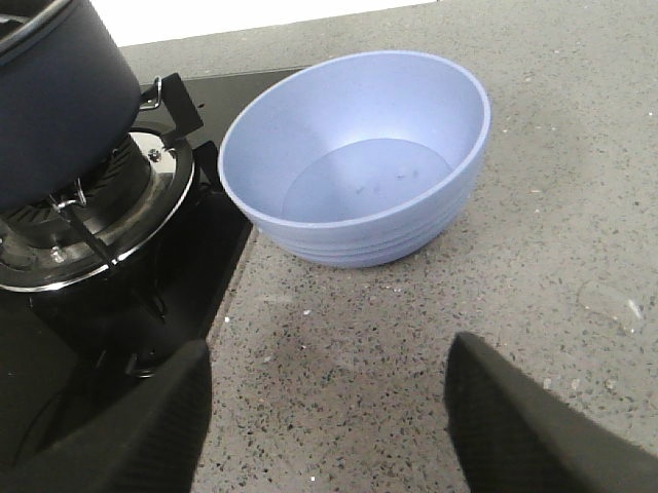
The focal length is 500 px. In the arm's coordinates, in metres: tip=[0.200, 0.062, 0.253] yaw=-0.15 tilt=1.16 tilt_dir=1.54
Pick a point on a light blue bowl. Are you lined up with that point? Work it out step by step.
Light blue bowl: at (353, 159)
Going straight down, the gripper lands: below the image
Gap right in the image: about -0.011 m
Gap up in the image: about 0.222 m
Image right, in the arm's axes = (cos(yaw), sin(yaw)) = (cos(-0.15), sin(-0.15)) = (0.989, -0.149)
Image up, in the arm's axes = (-sin(yaw), cos(yaw)) = (0.149, 0.989)
Move = gap right * image right + gap up * image up = -0.011 * (0.989, -0.149) + 0.222 * (0.149, 0.989) = (0.022, 0.221) m
Target = tip + move = (0.200, 0.062) + (0.022, 0.221) = (0.222, 0.283) m
Length of the move = sqrt(0.022^2 + 0.221^2) = 0.222 m
Lined up (within 0.02 m)? 0.222 >= 0.02, so no
